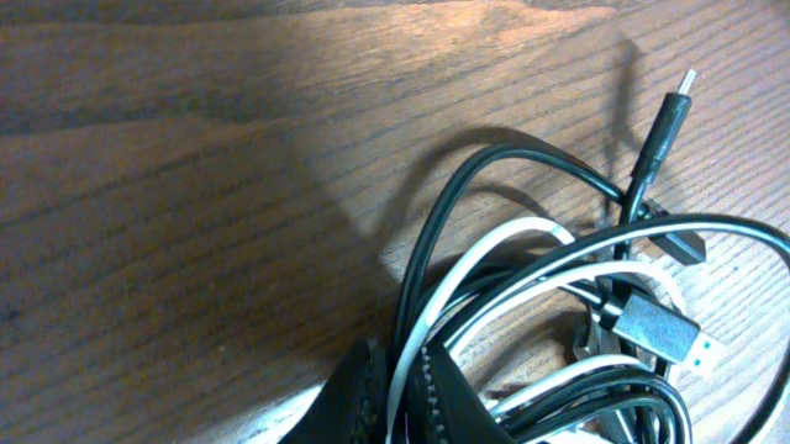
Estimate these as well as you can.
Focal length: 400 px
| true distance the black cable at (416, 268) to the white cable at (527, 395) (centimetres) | 5 |
